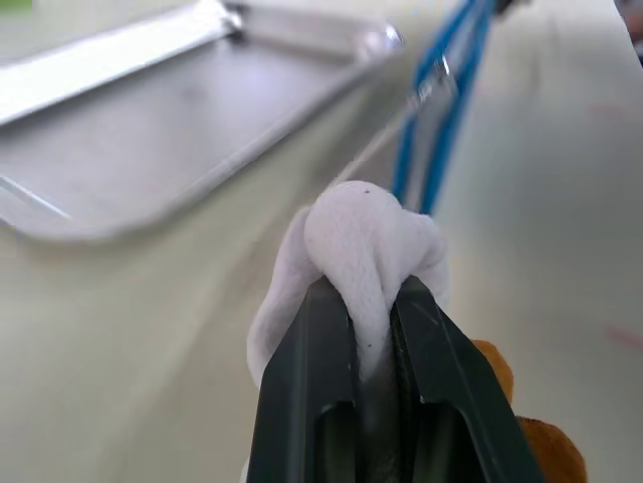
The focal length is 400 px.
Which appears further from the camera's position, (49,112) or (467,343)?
(49,112)

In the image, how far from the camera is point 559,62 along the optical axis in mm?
335

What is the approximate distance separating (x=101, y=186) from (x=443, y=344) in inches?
8.54

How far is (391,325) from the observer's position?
0.230 feet

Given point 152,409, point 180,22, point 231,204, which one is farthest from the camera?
point 180,22

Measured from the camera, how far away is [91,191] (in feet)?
0.710

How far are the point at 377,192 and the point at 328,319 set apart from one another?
0.104 feet

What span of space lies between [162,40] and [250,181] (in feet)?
0.709

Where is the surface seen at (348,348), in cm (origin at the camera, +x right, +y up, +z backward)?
(0.4, -1.7, -6.2)

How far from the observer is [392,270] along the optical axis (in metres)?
0.075

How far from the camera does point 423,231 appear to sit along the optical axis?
87 mm

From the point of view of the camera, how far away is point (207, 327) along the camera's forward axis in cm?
15.6

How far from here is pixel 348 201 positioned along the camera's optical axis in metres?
0.082

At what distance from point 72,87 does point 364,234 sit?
0.315m

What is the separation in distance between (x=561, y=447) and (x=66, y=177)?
25.9cm

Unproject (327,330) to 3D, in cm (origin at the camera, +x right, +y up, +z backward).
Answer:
(0.1, -1.5, -6.5)

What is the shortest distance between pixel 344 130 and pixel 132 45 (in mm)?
207

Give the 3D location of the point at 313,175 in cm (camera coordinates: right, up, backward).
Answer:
(-0.5, 3.6, -22.1)

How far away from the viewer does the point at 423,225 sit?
8.8cm

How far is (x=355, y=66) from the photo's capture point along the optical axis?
1.062 ft

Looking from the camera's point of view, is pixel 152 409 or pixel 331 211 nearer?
pixel 331 211

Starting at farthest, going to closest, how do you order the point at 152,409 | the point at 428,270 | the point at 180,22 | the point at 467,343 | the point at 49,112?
the point at 180,22 > the point at 49,112 > the point at 152,409 > the point at 428,270 > the point at 467,343

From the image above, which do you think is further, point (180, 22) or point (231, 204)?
point (180, 22)
